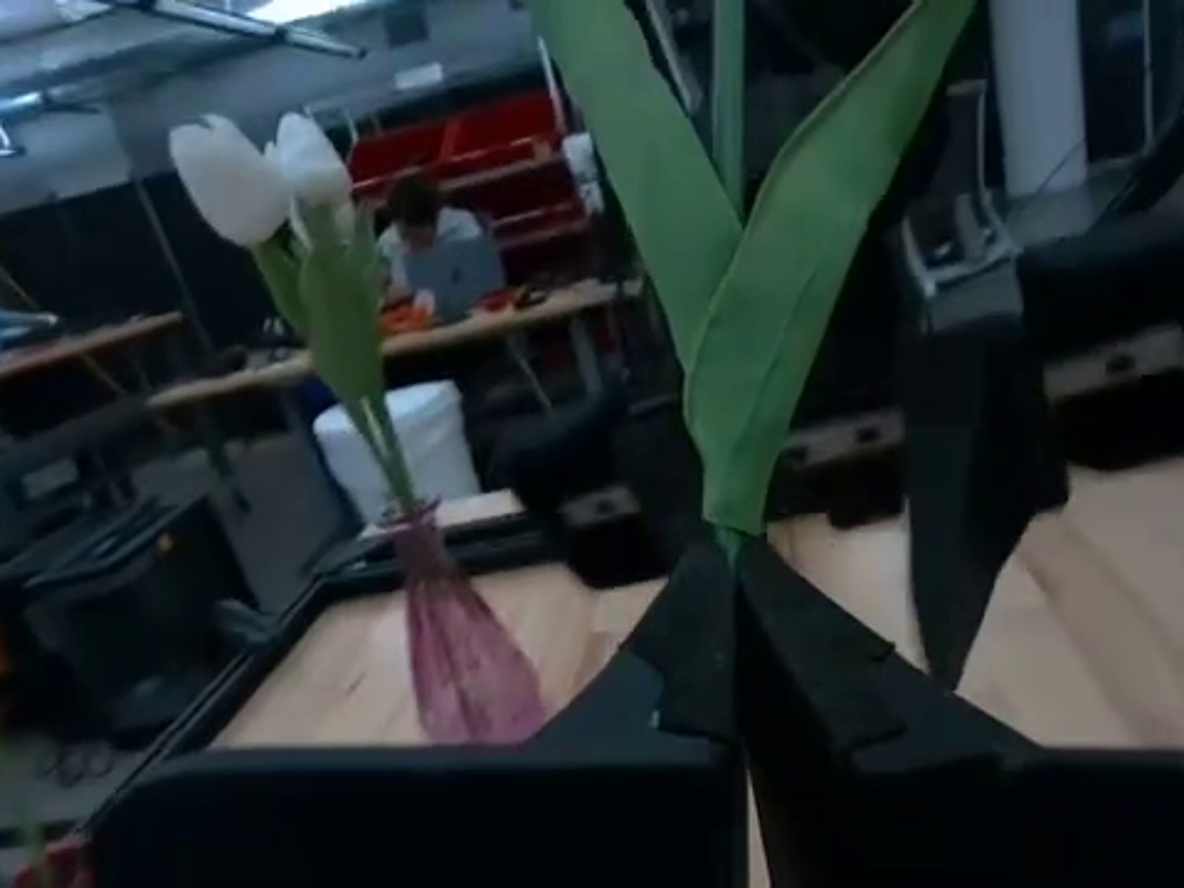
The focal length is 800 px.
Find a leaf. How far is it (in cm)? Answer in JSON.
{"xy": [763, 324], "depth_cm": 11.8}
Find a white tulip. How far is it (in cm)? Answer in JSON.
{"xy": [238, 188], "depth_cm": 30.4}
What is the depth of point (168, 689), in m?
2.111
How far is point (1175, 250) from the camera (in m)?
0.170
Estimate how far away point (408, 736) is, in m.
0.475
